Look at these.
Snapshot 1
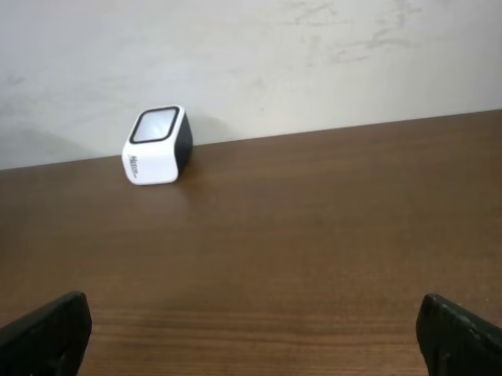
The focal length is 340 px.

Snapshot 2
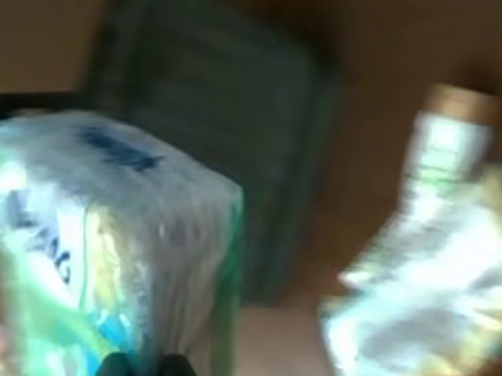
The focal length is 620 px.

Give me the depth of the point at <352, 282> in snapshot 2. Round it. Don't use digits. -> sixty-two centimetres
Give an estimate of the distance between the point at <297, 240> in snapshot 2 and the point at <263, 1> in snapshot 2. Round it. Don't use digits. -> fifty centimetres
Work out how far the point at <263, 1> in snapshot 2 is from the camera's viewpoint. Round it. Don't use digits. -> one hundred nine centimetres
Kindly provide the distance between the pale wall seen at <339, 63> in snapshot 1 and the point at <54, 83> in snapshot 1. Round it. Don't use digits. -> fifty-one centimetres
